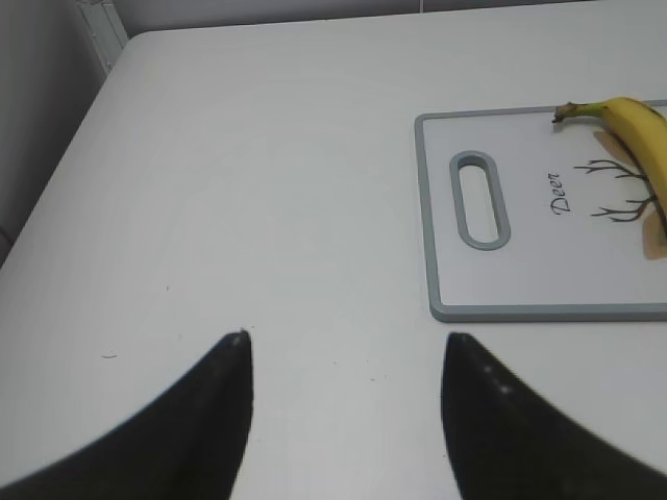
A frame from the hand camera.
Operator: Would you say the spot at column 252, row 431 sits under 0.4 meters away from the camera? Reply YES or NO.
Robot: YES
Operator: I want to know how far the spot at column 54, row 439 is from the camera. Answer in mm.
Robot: It's roughly 348 millimeters from the lens.
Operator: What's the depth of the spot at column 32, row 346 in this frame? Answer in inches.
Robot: Its depth is about 15.6 inches.
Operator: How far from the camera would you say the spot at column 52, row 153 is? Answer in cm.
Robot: The depth is 57.7 centimeters.
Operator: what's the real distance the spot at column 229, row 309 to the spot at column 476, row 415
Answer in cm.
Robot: ~32.3 centimeters
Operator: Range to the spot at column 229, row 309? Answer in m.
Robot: Close to 0.397 meters.
